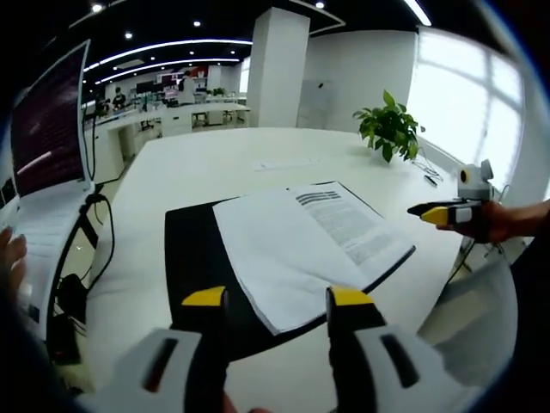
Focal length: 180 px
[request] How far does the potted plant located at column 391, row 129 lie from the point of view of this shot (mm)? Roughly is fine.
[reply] 723 millimetres
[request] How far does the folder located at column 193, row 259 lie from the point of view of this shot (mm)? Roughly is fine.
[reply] 269 millimetres
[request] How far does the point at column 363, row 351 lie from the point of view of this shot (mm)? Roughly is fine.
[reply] 46 millimetres
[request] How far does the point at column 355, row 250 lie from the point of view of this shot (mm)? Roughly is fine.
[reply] 310 millimetres
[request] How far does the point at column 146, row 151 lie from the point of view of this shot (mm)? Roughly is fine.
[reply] 667 millimetres
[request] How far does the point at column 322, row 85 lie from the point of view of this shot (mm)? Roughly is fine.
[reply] 2784 millimetres
